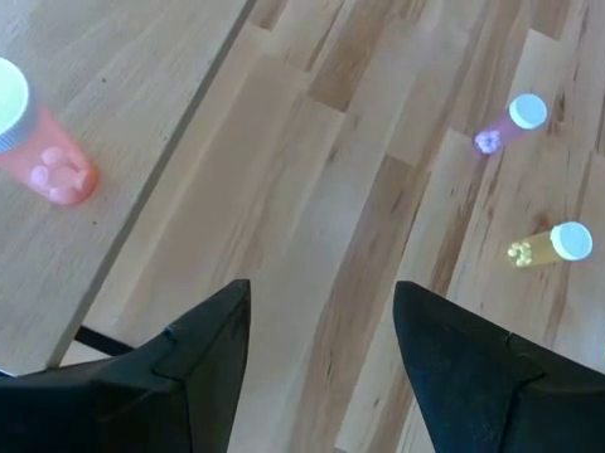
Checking the pink bottle seen at [0, 126] against the point at [391, 132], the one with less depth is the pink bottle seen at [0, 126].
The scene depth at the point at [530, 224] is 356mm.
The range from the camera to the point at [201, 190] is 321mm.
From where the picture was taken, the point at [97, 174] is about 165mm away.
